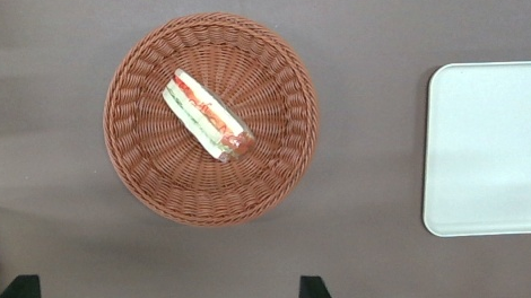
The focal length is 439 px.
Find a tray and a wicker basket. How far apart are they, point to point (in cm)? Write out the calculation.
Tray: pixel (497, 148), depth ≈ 63.3 cm
Wicker basket: pixel (281, 81), depth ≈ 58.5 cm
Difference in the image plane ≈ 33.5 cm
Depth difference = 63.3 - 58.5 = 4.8 cm
Distance = sqrt(difference in the image plane^2 + depth difference^2) = sqrt(33.5^2 + 4.8^2) = 33.8 cm
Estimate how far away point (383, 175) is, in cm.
64.0
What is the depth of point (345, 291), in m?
0.677
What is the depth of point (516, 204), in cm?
64.8
